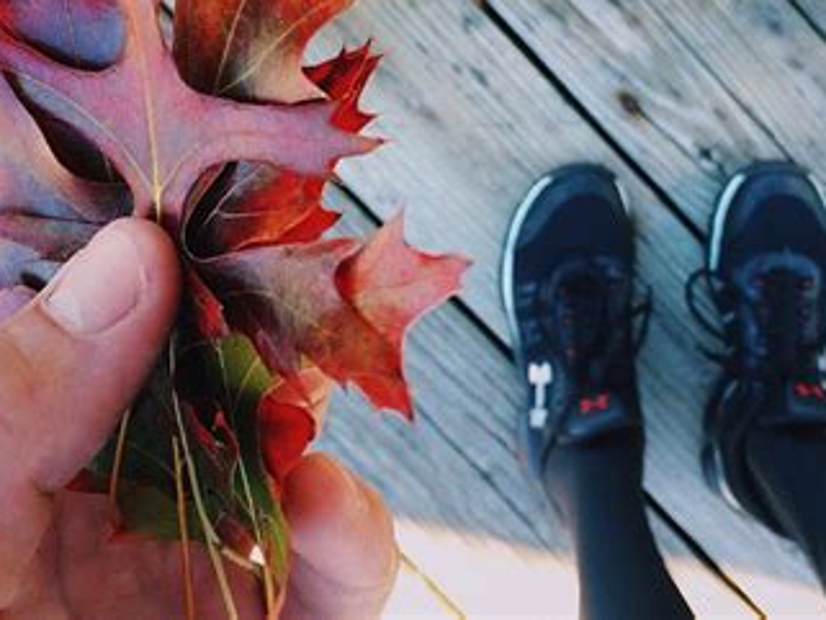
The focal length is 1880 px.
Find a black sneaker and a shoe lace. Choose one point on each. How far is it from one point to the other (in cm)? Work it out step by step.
Black sneaker: at (768, 320), depth ≈ 139.4 cm
Shoe lace: at (770, 315), depth ≈ 139.5 cm
Offset in the image plane ≈ 0.4 cm
Depth offset = 139.5 - 139.4 = 0.1 cm
Total distance = √(offset in the image plane² + depth offset²) = √(0.4² + 0.1²) = 0.4 cm
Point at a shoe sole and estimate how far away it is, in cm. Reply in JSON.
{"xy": [714, 258], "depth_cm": 138.7}
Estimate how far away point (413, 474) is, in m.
1.377
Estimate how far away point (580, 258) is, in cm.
140.4
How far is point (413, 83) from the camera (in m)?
1.361
